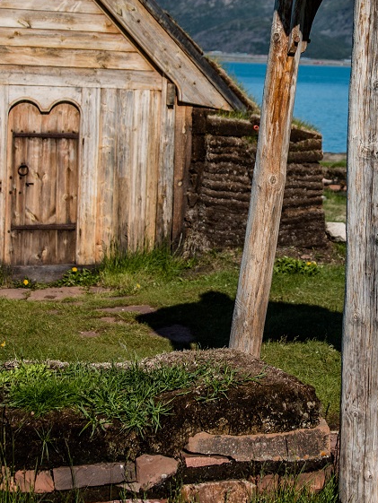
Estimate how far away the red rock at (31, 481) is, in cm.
375.6
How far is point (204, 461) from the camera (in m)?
4.020
